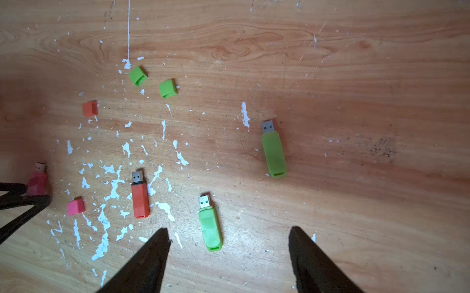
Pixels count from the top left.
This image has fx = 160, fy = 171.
Input: Measure the sideways offset of the orange usb drive from the jaws.
Output: Left 11.3 centimeters
Input: Compute the distance along the gripper's forward axis from the finger tips to the orange usb drive.
Output: Roughly 9.6 centimeters
